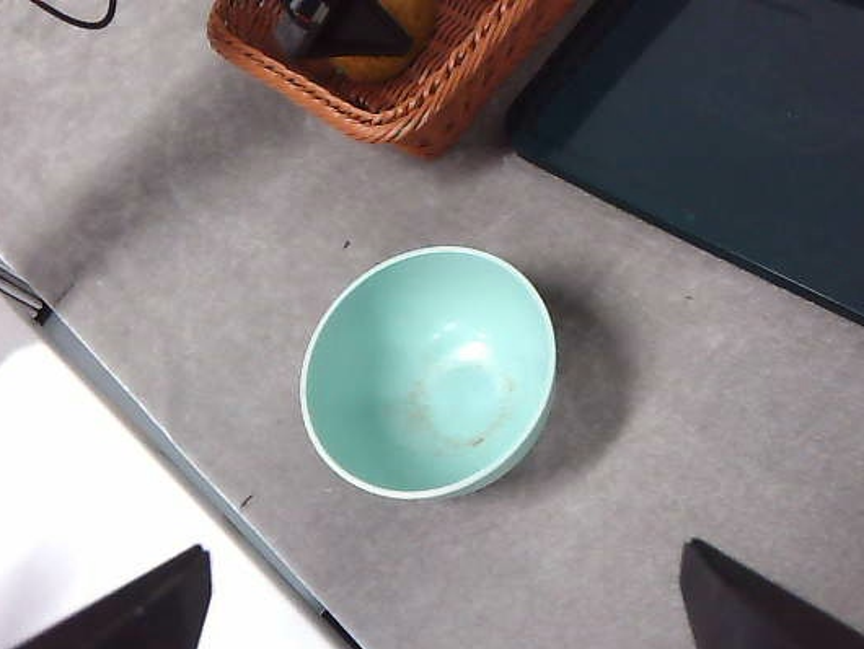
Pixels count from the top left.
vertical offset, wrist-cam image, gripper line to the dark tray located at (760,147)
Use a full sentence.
The up/down offset of the dark tray from the tool axis, in the gripper's frame, is 5.2 cm up.
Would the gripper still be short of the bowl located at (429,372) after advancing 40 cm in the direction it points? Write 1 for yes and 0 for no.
0
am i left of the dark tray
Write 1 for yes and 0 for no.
1
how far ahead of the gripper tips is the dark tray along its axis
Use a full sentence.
The forward distance from the fingertips along the approach axis to the dark tray is 27.9 cm.
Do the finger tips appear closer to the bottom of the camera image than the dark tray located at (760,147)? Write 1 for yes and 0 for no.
1.
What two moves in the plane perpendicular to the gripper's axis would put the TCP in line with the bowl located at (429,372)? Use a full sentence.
The alignment correction needed for the bowl located at (429,372) in the end effector's frame is 0.9 cm left and 5.8 cm down.
